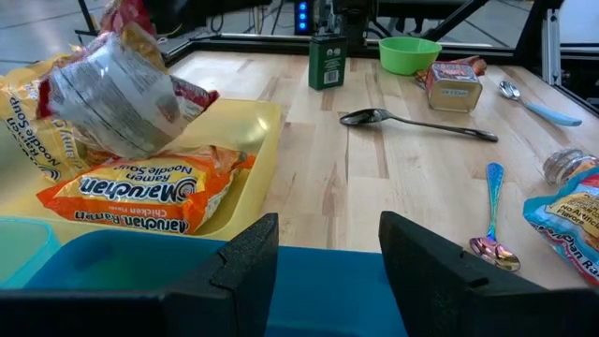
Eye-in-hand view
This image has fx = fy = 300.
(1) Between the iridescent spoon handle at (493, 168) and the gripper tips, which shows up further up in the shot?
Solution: the iridescent spoon handle at (493, 168)
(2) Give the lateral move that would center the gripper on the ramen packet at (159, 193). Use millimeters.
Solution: left by 120 millimeters
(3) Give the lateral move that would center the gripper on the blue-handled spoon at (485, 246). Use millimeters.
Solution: right by 136 millimeters
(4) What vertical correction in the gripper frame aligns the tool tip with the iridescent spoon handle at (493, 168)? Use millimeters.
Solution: down by 55 millimeters
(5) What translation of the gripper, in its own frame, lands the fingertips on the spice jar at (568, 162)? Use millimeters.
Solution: right by 251 millimeters, down by 37 millimeters and forward by 184 millimeters
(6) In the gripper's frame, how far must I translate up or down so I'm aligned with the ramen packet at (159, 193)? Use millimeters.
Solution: down by 39 millimeters
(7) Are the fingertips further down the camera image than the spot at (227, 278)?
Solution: no
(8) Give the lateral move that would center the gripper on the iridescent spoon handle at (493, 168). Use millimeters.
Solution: right by 203 millimeters
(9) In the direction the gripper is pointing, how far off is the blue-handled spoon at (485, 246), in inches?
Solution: 4.3 inches
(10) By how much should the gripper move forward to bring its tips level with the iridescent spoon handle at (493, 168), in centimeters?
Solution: 22.1 centimeters
